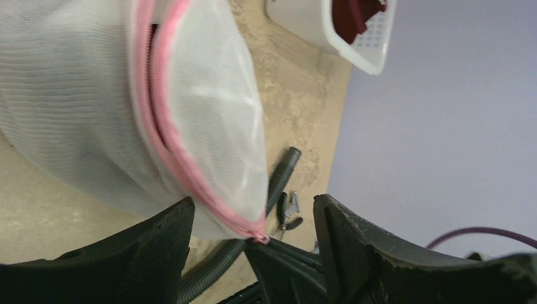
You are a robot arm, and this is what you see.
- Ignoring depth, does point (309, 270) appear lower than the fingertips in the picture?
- yes
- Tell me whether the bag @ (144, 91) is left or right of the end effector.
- left
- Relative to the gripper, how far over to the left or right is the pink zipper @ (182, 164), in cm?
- 3.5 cm left
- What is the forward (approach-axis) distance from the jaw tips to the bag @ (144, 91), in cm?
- about 1.6 cm
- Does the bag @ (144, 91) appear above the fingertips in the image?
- yes
